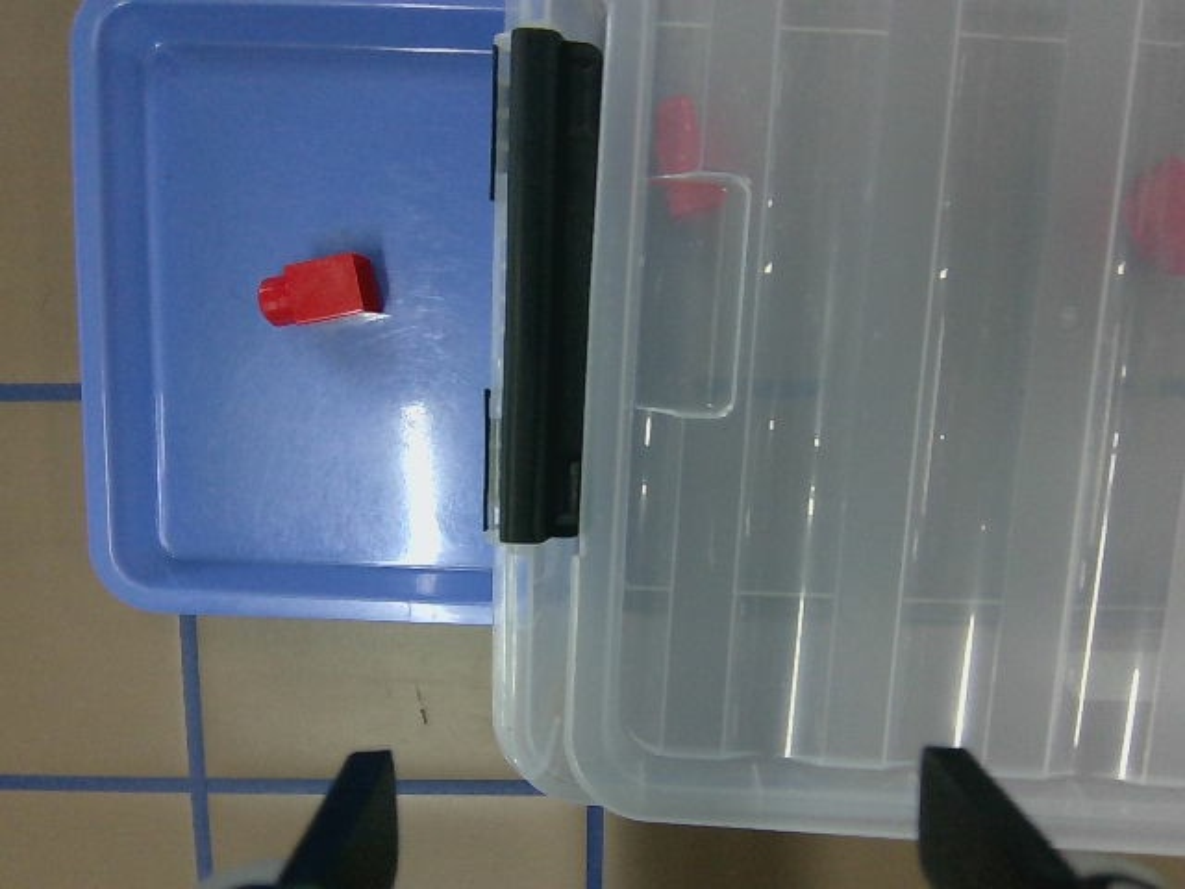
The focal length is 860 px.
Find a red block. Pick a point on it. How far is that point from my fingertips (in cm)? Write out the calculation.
Where the fingertips would meet: at (663, 755), depth: about 16.0 cm
Red block: at (326, 287), depth: about 44.6 cm
Forward = object depth - fingertip depth = 44.6 - 16.0 = 28.6 cm
Right of the fingertips: about -15.4 cm
Down from the fingertips: about -13.9 cm
Straight-line distance = sqrt(forward^2 + right^2 + down^2) = sqrt(28.6^2 + (-15.4)^2 + (-13.9)^2) = 35.3 cm
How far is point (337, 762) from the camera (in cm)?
51.0
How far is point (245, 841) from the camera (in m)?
0.518
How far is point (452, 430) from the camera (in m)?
0.481
